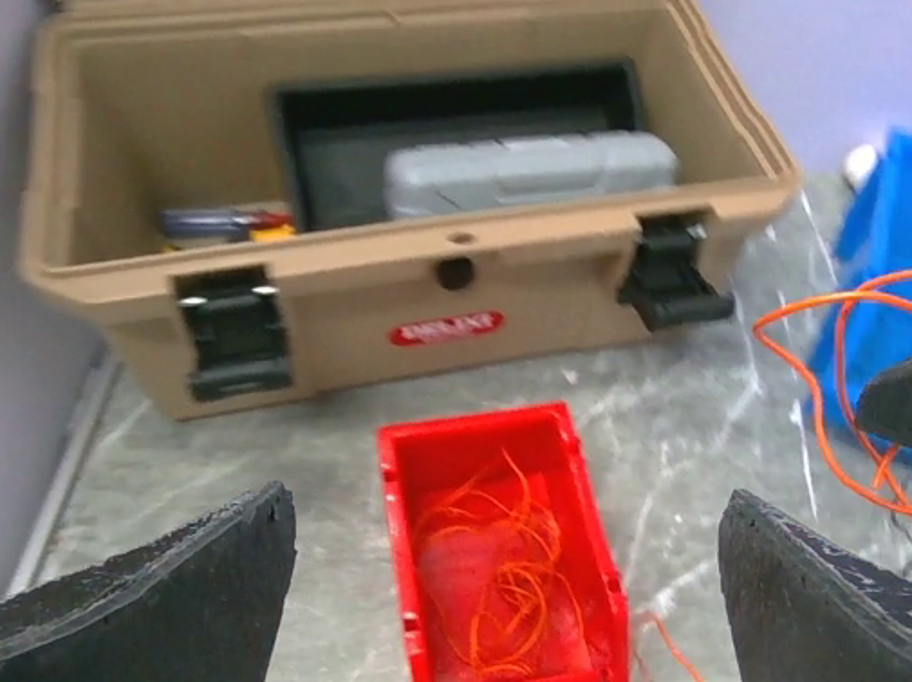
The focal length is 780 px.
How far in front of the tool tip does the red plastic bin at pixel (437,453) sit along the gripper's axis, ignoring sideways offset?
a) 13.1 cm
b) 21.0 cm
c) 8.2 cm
b)

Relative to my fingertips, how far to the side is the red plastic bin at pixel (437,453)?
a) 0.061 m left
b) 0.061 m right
a)

